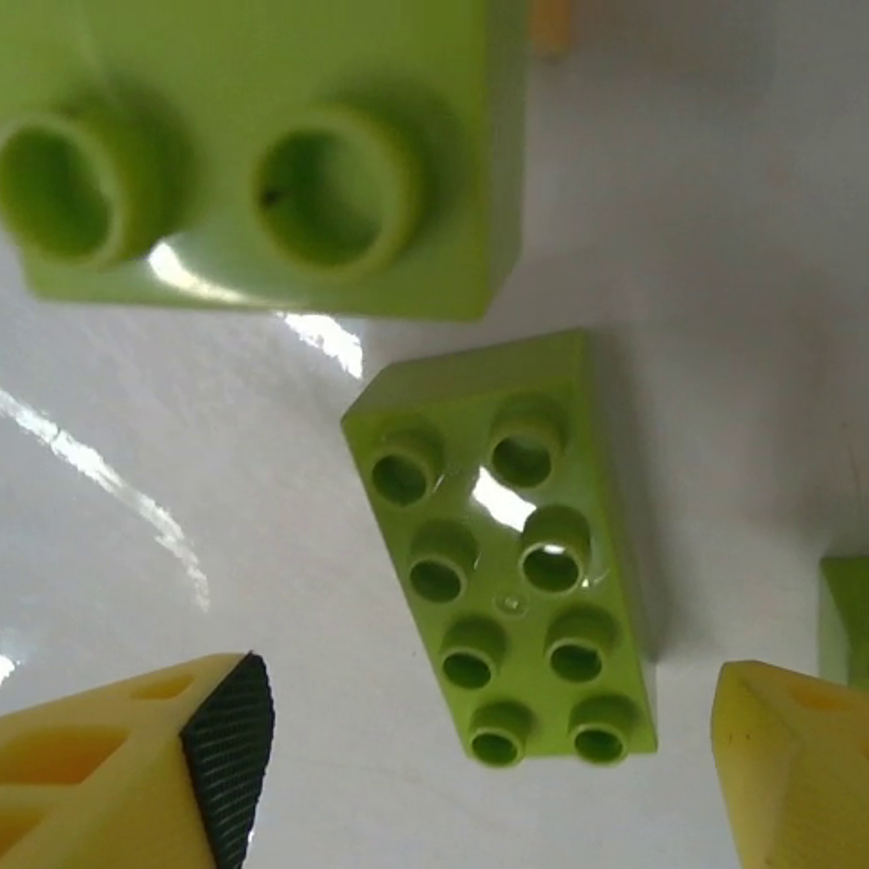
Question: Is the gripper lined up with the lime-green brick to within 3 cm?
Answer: yes

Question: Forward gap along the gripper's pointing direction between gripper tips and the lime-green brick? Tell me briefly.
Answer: Estimated 1.2 cm.

